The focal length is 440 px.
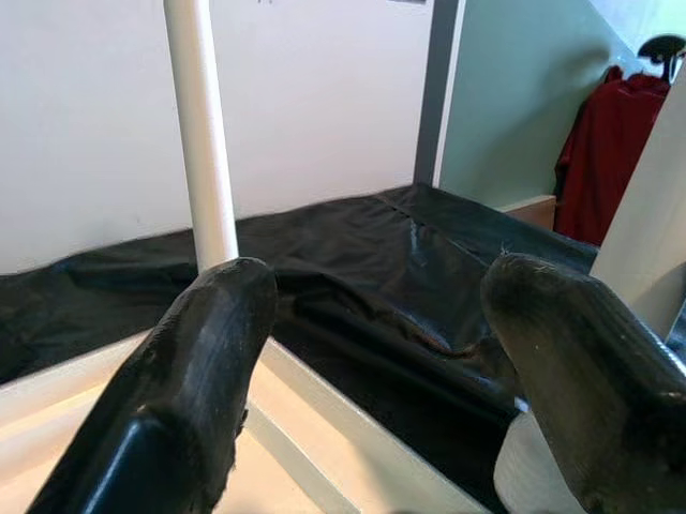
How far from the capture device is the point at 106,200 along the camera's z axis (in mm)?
561

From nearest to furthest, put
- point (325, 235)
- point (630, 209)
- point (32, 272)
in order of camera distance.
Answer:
point (630, 209) < point (32, 272) < point (325, 235)

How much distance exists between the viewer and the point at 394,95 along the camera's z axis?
82.7 cm

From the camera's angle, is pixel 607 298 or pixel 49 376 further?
pixel 49 376

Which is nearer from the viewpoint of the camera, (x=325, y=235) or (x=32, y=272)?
(x=32, y=272)

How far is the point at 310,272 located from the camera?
42.9 cm

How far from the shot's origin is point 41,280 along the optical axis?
0.431m

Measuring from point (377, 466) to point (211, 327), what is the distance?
0.224 m

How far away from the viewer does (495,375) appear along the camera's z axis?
1.144ft

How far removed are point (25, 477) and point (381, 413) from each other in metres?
0.214

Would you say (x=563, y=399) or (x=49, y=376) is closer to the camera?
(x=563, y=399)

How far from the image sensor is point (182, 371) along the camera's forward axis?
6.1 centimetres

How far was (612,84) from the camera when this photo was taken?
3.626 feet

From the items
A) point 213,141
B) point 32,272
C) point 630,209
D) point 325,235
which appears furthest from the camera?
point 325,235

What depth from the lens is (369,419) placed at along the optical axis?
277 mm

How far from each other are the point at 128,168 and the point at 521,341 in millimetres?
584

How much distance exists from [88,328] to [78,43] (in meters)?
0.331

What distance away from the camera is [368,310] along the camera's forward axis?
39.2cm

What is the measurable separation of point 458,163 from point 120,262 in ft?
2.384

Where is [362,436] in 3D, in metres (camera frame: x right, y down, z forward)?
(0.010, 0.113, 0.273)

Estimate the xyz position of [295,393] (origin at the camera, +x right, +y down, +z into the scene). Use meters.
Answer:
(-0.037, 0.097, 0.310)

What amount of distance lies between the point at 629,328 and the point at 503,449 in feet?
0.605

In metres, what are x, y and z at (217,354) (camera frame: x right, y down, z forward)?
(-0.020, 0.015, 0.066)
